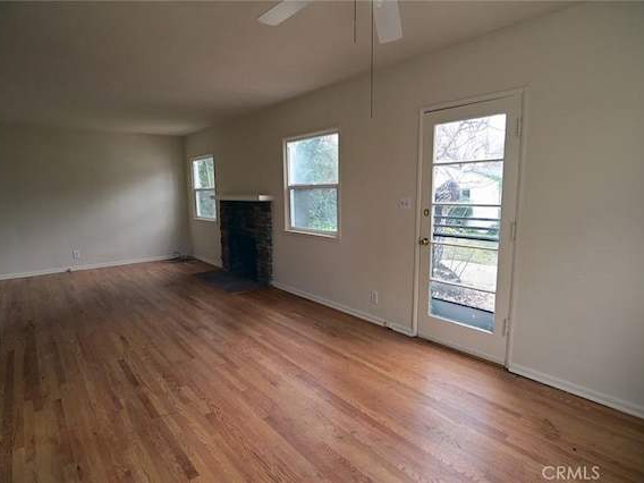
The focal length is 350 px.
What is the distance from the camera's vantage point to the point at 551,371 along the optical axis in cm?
238

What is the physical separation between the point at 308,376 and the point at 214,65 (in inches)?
107

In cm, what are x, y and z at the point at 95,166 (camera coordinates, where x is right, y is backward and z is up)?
(-398, -629, 133)

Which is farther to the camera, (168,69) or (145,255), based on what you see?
(145,255)

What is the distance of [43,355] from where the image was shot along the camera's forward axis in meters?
3.04

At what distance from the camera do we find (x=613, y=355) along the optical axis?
2.11 m

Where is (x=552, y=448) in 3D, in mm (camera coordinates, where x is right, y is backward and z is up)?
(1214, -1800, -1088)

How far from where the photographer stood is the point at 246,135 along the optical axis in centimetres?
527

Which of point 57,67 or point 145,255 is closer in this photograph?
point 57,67

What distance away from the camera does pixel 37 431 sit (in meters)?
2.08

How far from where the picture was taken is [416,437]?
192cm

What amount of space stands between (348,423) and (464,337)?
133 centimetres

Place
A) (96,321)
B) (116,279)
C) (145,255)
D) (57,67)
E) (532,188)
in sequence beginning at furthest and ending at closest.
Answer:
(145,255) > (116,279) > (96,321) > (57,67) > (532,188)

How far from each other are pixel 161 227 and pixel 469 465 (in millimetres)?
6830

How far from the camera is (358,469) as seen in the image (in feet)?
5.62

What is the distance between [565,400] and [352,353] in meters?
1.51

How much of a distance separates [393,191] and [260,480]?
8.00 feet

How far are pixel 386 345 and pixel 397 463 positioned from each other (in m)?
1.36

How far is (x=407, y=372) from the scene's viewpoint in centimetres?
261

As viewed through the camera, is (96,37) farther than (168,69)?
No

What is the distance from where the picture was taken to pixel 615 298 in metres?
2.08

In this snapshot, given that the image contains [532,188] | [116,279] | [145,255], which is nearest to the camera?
[532,188]

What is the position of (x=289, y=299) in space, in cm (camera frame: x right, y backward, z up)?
(-40, -444, -74)
